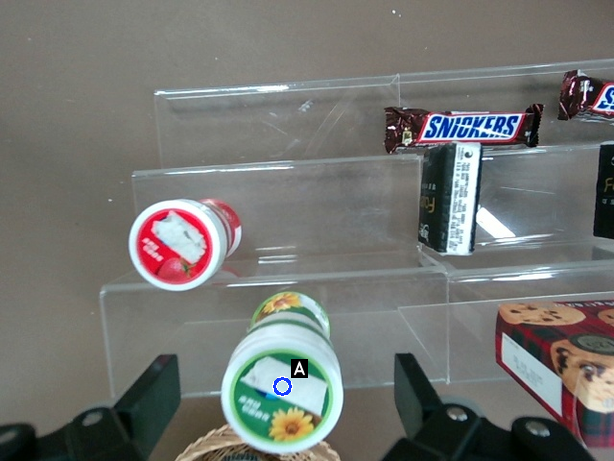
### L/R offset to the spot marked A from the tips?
Just about 0.3 centimeters left.

